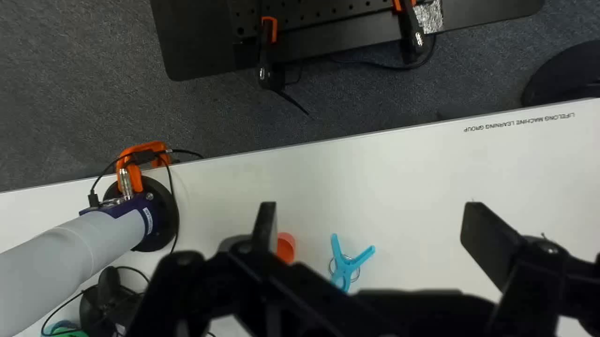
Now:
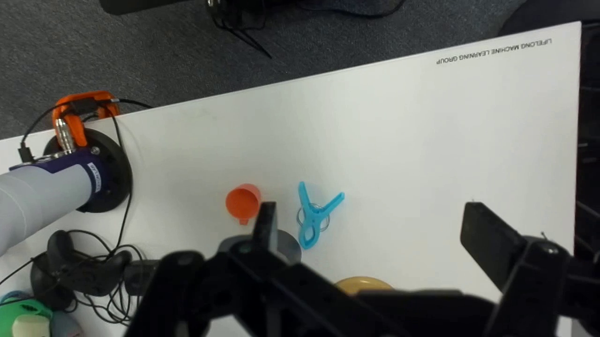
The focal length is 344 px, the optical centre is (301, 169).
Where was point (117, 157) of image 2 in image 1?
[168, 203]
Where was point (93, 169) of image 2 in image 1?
[147, 213]
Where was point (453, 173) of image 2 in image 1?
hidden
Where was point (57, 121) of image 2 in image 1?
[120, 171]
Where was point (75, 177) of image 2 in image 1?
[132, 221]
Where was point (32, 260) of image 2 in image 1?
[82, 292]
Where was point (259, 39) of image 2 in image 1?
[293, 87]
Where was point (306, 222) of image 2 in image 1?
[337, 272]
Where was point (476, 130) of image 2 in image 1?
[502, 192]
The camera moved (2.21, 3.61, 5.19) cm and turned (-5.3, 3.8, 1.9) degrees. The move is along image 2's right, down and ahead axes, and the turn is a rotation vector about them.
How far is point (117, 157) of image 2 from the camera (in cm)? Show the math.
In image 1: (168, 203)
Lens distortion: small
Without the rotation = (168, 203) rotated by (5.3, -3.8, -1.9) degrees = (143, 176)
Shift in x = 143 - 117 = 26 px
Pixels from centre = 143 - 301 = -158 px
Depth = (focal length * move right - pixels from centre * move ahead) / shift = (344 * 2.21 - (-158) * 5.19) / 26 = (760.24 - (-820.02)) / 26 = 1580.26 / 26 = 60.8 cm
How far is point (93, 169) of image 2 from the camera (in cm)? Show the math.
In image 1: (147, 213)
Lens distortion: small
Without the rotation = (147, 213) rotated by (5.3, -3.8, -1.9) degrees = (121, 187)
Shift in x = 121 - 93 = 28 px
Pixels from centre = 121 - 301 = -180 px
Depth = (focal length * move right - pixels from centre * move ahead) / shift = (344 * 2.21 - (-180) * 5.19) / 28 = (760.24 - (-934.2)) / 28 = 1694.44 / 28 = 60.5 cm
